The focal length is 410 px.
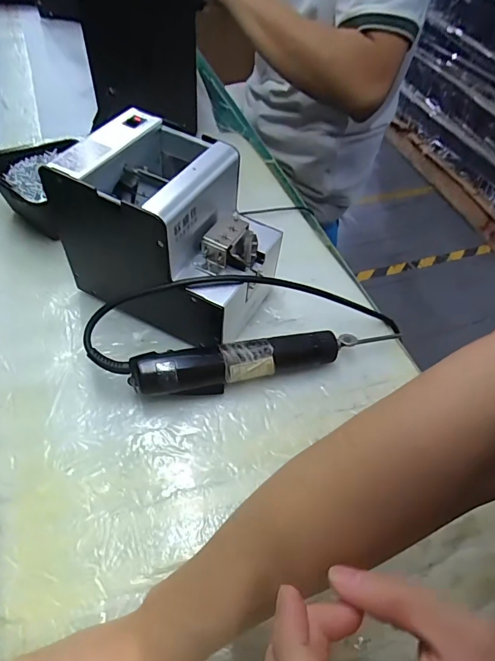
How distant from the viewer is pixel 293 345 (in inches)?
15.84

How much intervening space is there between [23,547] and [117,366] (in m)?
0.159

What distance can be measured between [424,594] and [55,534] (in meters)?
0.268

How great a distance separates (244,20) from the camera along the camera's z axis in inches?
26.84

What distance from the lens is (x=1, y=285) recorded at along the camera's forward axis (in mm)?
466

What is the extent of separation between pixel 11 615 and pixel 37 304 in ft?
0.990

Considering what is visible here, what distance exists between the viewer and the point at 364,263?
5.717 feet

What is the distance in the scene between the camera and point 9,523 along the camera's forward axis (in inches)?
11.79

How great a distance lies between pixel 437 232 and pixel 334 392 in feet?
5.596

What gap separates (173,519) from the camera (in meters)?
0.313

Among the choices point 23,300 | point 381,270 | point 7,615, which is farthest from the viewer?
point 381,270

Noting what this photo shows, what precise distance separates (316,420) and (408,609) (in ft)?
0.783

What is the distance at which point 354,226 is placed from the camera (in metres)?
1.801

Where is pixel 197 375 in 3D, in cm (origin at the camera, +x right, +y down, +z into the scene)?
(-4.6, 4.4, 37.6)

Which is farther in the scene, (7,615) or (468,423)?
(7,615)

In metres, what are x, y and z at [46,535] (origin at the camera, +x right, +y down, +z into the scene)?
(-0.155, 0.157, 0.296)

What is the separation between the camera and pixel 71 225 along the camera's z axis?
1.323 feet

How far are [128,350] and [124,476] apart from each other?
5.47 inches

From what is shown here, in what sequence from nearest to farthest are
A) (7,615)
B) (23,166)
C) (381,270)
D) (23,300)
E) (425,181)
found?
1. (7,615)
2. (23,300)
3. (23,166)
4. (381,270)
5. (425,181)

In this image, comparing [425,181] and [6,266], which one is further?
[425,181]

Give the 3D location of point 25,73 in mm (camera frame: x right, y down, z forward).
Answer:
(-405, -456, 827)

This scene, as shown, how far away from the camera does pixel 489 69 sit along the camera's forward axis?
170.9cm

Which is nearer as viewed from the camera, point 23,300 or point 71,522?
point 71,522
